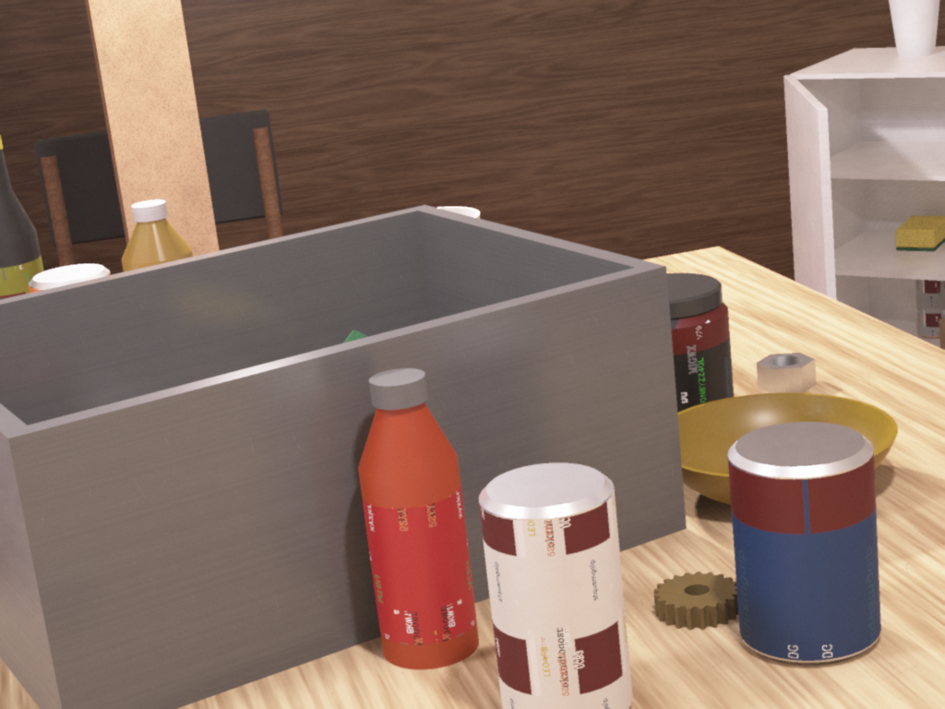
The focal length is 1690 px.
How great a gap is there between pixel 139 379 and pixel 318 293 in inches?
5.69

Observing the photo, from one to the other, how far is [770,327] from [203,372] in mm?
521

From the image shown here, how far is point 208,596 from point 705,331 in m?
0.456

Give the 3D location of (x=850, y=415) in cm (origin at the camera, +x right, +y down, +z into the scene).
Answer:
(25.4, 4.1, 113.5)

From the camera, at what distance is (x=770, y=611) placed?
0.868 metres

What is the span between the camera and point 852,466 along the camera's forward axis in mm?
843

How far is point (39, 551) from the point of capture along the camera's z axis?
846mm

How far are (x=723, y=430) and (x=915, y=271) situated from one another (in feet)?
5.792

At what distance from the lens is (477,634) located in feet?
3.064

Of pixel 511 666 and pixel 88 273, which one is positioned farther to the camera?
pixel 88 273

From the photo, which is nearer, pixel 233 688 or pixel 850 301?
pixel 233 688

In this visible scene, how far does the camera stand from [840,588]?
85.6cm

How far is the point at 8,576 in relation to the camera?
907mm

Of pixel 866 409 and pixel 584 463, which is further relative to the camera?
pixel 866 409

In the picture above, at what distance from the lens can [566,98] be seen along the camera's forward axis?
14.015 feet

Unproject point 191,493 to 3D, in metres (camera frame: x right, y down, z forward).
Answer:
(-0.147, 0.072, 0.882)

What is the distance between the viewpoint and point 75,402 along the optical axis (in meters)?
1.140

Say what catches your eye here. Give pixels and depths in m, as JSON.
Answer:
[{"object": "bottle", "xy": [416, 529], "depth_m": 0.890}, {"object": "can", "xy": [806, 542], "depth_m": 0.848}]
